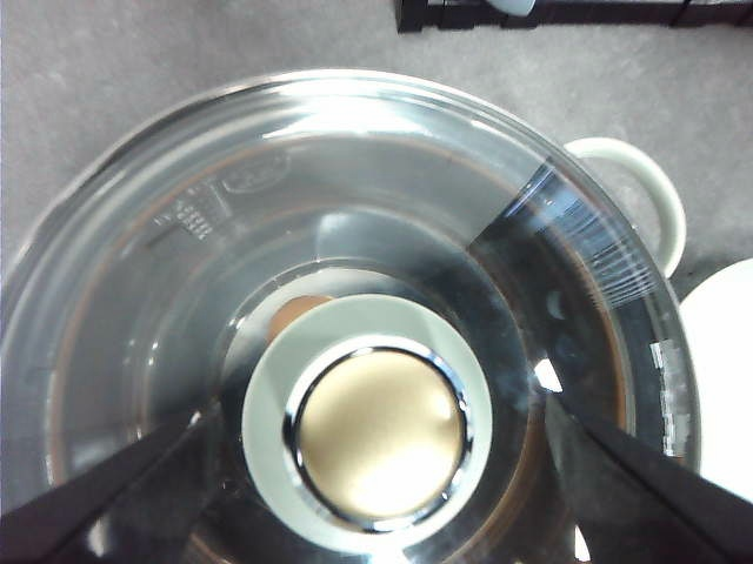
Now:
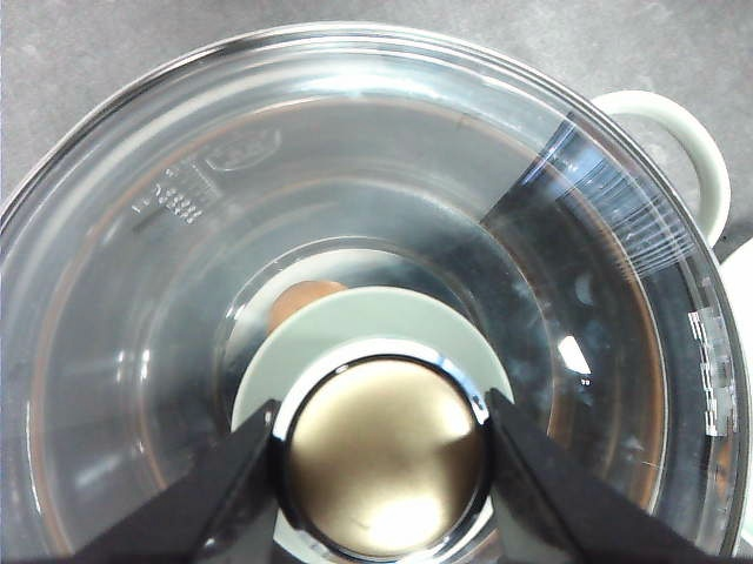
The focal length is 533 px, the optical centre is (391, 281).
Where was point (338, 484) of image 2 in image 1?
[340, 452]
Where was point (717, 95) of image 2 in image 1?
[683, 145]
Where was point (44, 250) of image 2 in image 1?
[77, 254]
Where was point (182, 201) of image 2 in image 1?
[197, 218]
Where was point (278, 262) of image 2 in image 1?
[278, 279]
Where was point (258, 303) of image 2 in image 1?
[259, 315]
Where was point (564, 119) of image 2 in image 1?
[543, 162]
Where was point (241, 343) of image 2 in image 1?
[241, 352]
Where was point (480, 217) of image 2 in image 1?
[466, 245]
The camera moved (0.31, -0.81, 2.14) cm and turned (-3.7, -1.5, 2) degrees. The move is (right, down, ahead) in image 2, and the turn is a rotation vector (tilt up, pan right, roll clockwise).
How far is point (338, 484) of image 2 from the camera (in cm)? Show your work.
In image 1: (340, 452)
Lens distortion: small
Corrected for the turn = (340, 452) rotated by (3.7, 1.5, -2) degrees = (360, 416)
Shift in y = 416 - 484 = -68 px
Pixels from centre = 416 - 281 = 135 px
Depth = (focal length · move down - pixels from centre · move ahead) / shift = (533 · (-0.81) - 135 · 2.14) / (-68) = (-431.73 - 288.9) / (-68) = -720.63 / (-68) = 10.6 cm
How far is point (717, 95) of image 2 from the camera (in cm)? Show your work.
In image 1: (683, 145)
Lens distortion: small
Corrected for the turn = (683, 145) rotated by (3.7, 1.5, -2) degrees = (702, 95)
Shift in x = 702 - 717 = -15 px
Pixels from centre = 702 - 391 = 311 px
Depth = (focal length · move right - pixels from centre · move ahead) / shift = (533 · 0.31 - 311 · 2.14) / (-15) = (165.23 - 665.54) / (-15) = -500.31 / (-15) = 33.4 cm
